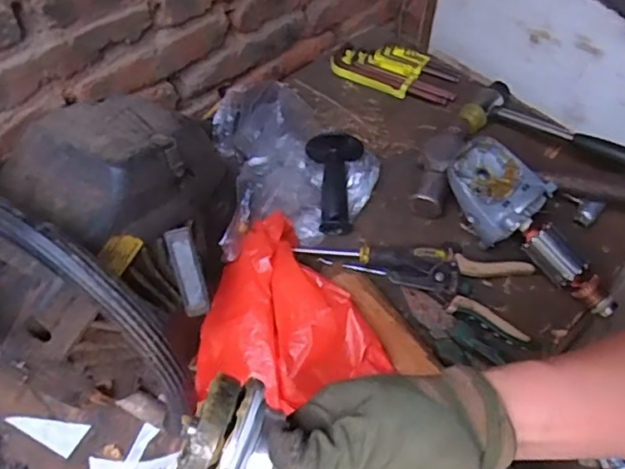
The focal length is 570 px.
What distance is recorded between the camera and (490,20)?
0.792 m

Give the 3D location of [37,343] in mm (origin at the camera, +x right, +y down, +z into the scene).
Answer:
(-198, 78, 425)

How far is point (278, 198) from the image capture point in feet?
2.089

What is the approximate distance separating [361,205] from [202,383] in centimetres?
26.4

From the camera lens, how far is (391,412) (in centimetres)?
29.4

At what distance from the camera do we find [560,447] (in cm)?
32.1

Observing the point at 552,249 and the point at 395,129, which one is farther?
the point at 395,129

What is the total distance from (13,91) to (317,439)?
59.7cm

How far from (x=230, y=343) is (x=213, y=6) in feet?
1.712

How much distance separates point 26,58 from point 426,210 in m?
0.489

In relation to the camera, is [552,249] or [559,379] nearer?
[559,379]

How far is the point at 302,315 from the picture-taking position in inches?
19.36

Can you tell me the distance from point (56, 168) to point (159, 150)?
0.257 feet

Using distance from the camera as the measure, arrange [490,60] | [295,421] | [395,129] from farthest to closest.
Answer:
[490,60], [395,129], [295,421]

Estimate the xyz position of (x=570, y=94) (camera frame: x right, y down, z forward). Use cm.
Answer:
(34.4, -18.7, 75.0)

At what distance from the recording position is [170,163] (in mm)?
476

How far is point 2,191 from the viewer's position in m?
0.464

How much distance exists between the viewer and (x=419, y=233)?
0.635 m

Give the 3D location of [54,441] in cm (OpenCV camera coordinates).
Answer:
(-23.4, 18.8, 53.2)

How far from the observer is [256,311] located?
0.497 m

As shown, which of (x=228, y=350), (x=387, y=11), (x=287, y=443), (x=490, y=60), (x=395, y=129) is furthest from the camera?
(x=387, y=11)

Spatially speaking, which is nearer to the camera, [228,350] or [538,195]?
[228,350]

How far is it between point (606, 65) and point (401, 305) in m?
0.407
